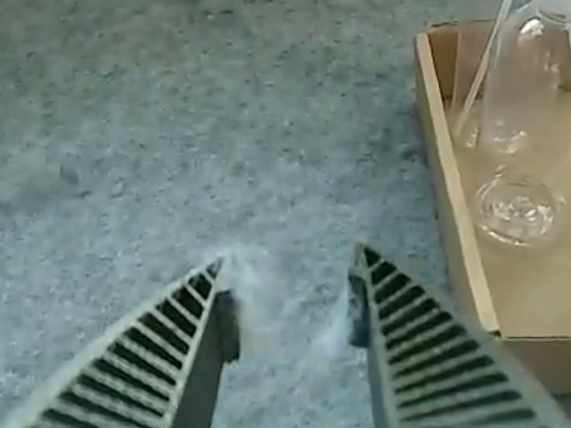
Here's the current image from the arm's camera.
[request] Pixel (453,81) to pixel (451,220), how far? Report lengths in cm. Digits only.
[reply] 9.7
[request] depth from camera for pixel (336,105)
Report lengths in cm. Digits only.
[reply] 33.9
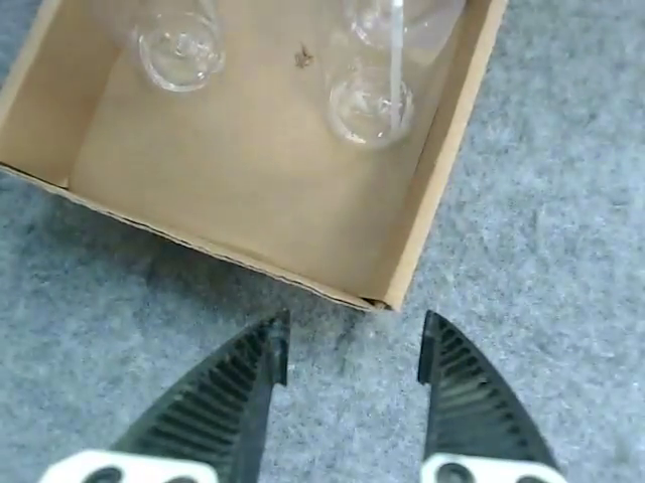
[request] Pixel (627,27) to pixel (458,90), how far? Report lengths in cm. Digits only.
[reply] 10.2
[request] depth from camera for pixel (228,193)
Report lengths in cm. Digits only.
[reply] 19.1
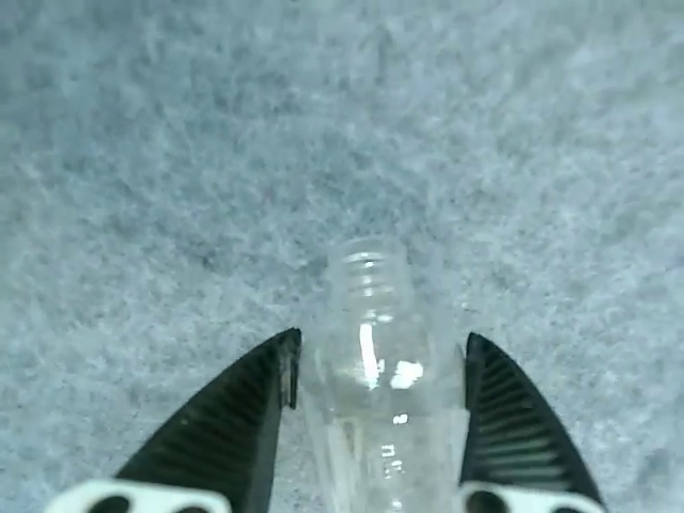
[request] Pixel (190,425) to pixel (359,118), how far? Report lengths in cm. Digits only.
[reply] 7.5
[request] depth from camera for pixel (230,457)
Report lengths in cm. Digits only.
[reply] 8.5
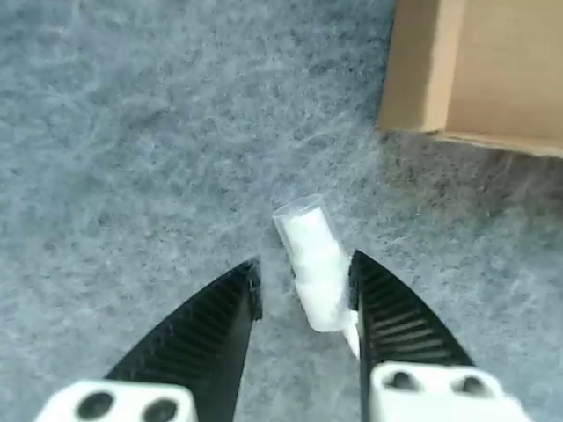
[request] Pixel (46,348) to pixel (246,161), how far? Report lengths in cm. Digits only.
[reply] 10.3
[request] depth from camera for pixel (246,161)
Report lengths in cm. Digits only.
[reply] 13.5
